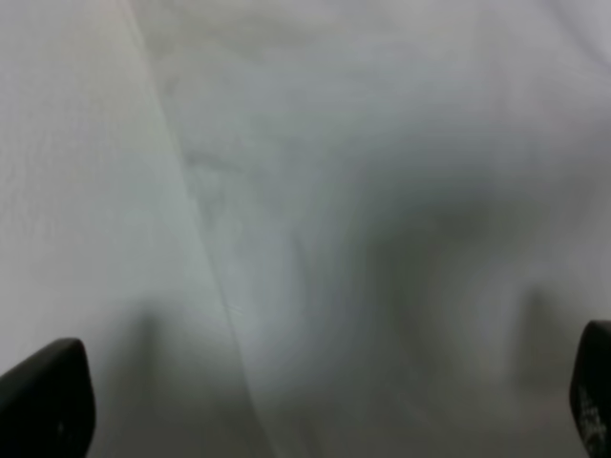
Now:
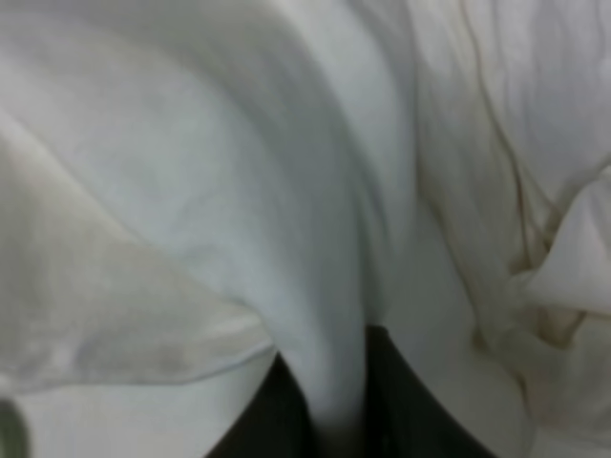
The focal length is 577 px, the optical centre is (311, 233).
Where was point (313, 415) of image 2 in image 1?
moved
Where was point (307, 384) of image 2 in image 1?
moved
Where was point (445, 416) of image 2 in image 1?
on the gripper
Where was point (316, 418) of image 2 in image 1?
moved
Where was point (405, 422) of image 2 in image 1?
on the gripper
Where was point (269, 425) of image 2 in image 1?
on the gripper
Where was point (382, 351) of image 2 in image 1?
on the gripper
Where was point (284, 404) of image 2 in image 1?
on the gripper
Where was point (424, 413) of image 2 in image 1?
on the gripper
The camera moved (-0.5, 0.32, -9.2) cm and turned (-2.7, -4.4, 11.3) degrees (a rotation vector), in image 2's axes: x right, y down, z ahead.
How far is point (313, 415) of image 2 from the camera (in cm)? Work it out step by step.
Match in image 1: it moved, so can't triangulate
Estimated depth ≈ 10.1 cm
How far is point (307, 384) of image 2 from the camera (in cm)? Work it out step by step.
Match in image 1: it moved, so can't triangulate
Estimated depth ≈ 9.9 cm
